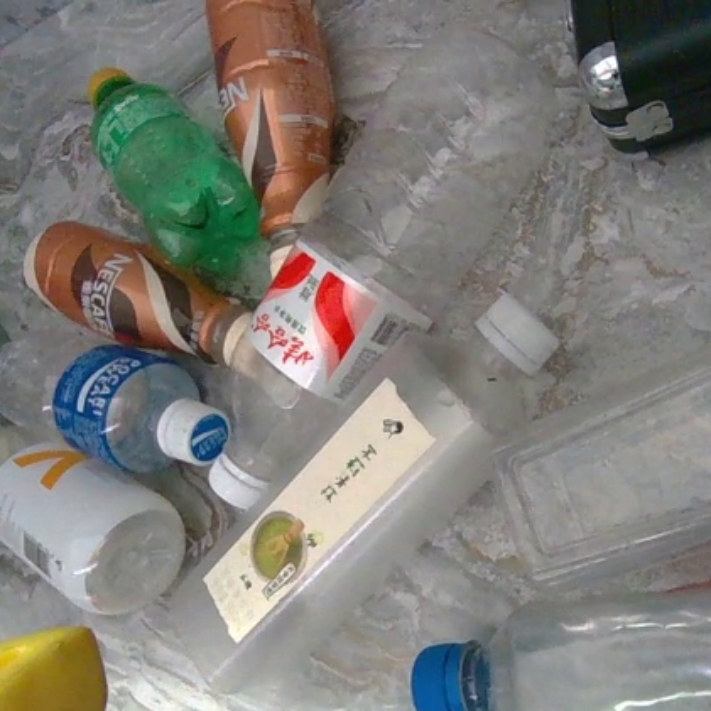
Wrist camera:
the black case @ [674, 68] horizontal offset from tool tip: 88 millimeters right
range to the white-capped bottle @ [103, 539] from gripper tips: 266 millimeters
the black case vertical displacement from end effector boresight, wrist camera: 81 millimeters up
